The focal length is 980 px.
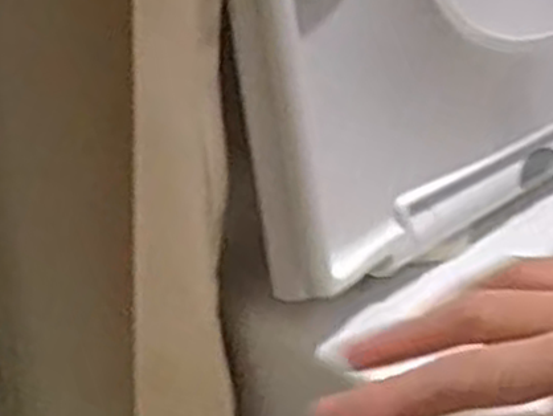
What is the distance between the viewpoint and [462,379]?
0.33m

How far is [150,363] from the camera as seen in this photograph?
35.9 centimetres

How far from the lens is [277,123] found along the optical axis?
1.346 ft

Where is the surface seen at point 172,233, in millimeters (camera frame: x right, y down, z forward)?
(-38, 9, 352)

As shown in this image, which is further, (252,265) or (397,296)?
(397,296)

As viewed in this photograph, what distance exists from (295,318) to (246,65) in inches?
5.02

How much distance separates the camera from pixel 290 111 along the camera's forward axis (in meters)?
0.41

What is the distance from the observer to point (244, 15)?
38.5cm

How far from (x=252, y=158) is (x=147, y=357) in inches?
3.91

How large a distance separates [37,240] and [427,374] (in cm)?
15.5

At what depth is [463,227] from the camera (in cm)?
49.4

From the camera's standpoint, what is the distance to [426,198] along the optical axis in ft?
1.52

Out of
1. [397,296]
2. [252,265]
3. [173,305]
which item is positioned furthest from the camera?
[397,296]

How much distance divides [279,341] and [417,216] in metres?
0.09

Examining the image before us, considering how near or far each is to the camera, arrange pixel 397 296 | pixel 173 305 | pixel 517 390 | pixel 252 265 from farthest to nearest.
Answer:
1. pixel 397 296
2. pixel 252 265
3. pixel 173 305
4. pixel 517 390

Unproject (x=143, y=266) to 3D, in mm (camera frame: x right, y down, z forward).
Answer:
(-47, 21, 340)

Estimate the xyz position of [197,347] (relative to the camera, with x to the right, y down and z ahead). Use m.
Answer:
(-0.031, 0.055, 0.388)

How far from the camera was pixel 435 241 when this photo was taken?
0.47 m

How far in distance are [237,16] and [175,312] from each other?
4.66 inches

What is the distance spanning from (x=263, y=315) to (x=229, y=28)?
0.14m

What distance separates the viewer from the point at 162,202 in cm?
34.1

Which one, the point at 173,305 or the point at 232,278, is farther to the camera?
the point at 232,278
